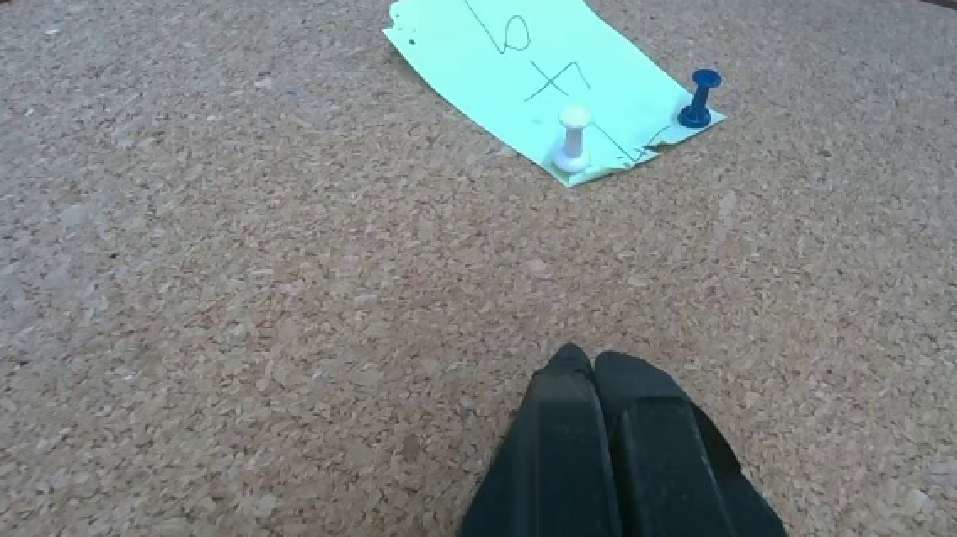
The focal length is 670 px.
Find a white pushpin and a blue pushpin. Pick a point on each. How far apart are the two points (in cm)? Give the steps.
White pushpin: at (575, 140), depth ≈ 13.6 cm
Blue pushpin: at (700, 98), depth ≈ 15.5 cm
Gap across the image ≈ 3.4 cm
Depth gap = 15.5 − 13.6 = 1.9 cm
Straight-line distance = √(gap across the image² + depth gap²) = √(3.4² + 1.9²) = 3.9 cm
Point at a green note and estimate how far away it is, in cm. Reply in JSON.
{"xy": [539, 54], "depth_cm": 17.4}
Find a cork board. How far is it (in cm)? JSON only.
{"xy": [255, 332], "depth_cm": 10.8}
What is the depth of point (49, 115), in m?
0.140
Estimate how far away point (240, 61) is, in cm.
15.9
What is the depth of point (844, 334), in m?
0.120
